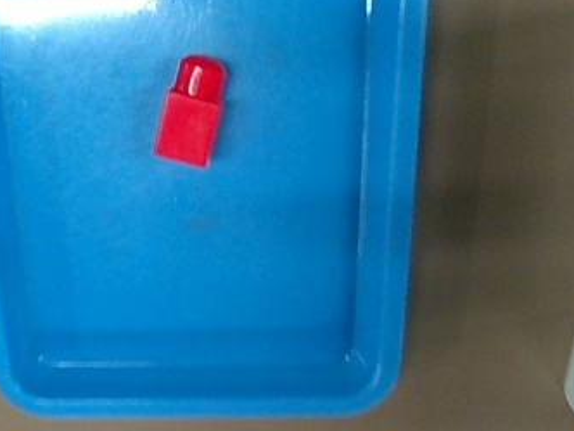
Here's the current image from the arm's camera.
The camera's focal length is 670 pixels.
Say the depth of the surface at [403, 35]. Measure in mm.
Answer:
373 millimeters
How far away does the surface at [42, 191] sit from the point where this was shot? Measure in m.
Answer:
0.403 meters
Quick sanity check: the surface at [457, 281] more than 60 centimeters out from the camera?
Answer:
Nope
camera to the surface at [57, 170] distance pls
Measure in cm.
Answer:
40.0 centimeters
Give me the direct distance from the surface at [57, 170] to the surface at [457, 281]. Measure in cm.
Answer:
26.1 centimeters
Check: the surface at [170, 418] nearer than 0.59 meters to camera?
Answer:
Yep
